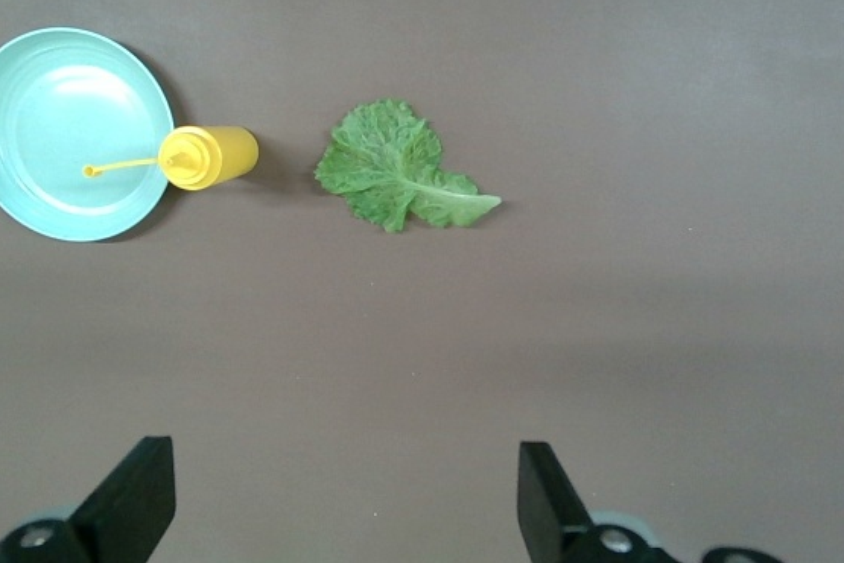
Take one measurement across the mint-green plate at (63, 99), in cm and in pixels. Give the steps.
Actual size ~ 20.0 cm
Edge pixels: (57, 237), (78, 30)
Apparent size = sqrt((78 - 57)**2 + (237 - 30)**2) = 208 px
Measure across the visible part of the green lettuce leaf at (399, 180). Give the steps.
Actual size ~ 14.0 cm
Edge pixels: (342, 121), (444, 226)
Apparent size = sqrt((444 - 342)**2 + (226 - 121)**2) = 146 px
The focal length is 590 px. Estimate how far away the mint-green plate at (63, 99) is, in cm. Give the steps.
Depth = focal length * actual size / apparent size = 590 * 20.0 / 208 = 56.7 cm
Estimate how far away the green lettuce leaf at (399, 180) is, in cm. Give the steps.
Depth = focal length * actual size / apparent size = 590 * 14.0 / 146 = 56.6 cm
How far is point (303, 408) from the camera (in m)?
0.63
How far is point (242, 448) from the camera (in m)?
0.64
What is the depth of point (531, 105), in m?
0.57
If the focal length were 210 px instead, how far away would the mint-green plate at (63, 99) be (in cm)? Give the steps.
Depth = focal length * actual size / apparent size = 210 * 20.0 / 208 = 20.2 cm
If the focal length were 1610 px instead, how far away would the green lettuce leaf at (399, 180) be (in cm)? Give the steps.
Depth = focal length * actual size / apparent size = 1610 * 14.0 / 146 = 154.4 cm
